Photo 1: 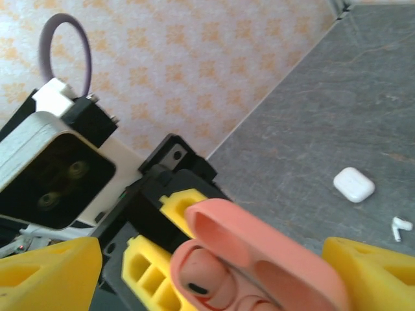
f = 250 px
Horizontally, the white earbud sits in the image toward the right.
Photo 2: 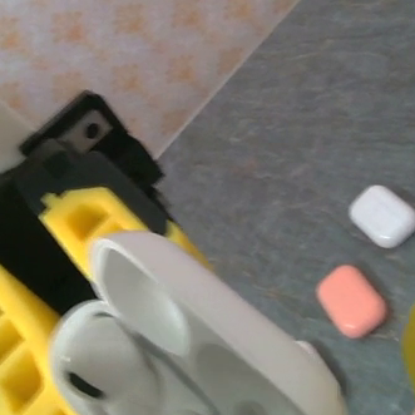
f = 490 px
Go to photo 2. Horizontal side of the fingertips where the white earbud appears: left
